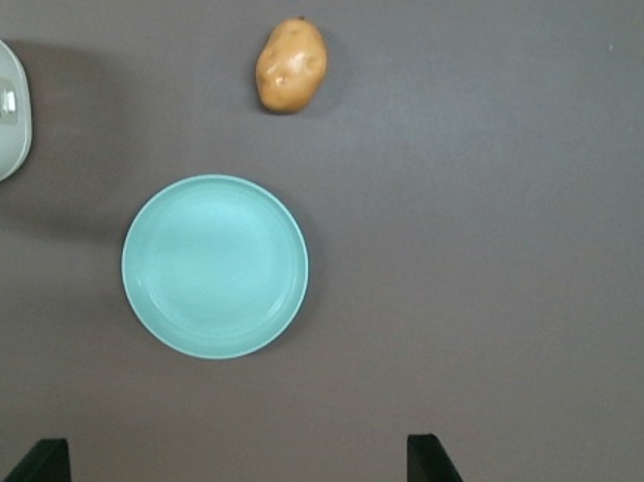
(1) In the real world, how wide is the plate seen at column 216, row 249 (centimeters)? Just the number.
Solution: 19.8
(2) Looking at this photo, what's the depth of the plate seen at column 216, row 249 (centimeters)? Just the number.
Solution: 62.1
